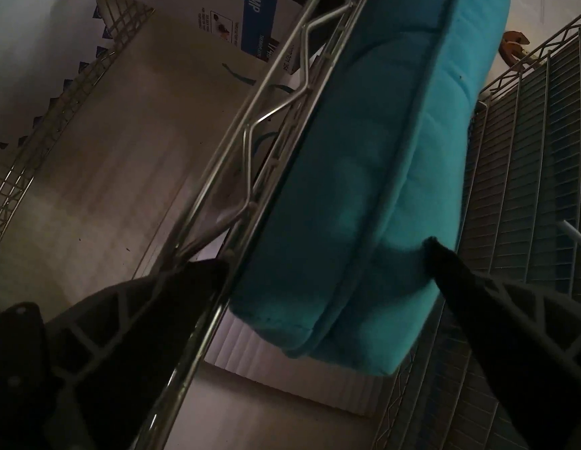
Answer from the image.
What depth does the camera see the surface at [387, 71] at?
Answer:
13.0 cm.
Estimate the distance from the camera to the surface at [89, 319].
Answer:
7.4 cm.
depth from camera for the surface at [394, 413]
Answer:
56.0 cm.
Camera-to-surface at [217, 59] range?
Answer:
65.9 cm.
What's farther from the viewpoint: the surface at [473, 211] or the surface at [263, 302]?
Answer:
The surface at [473, 211].
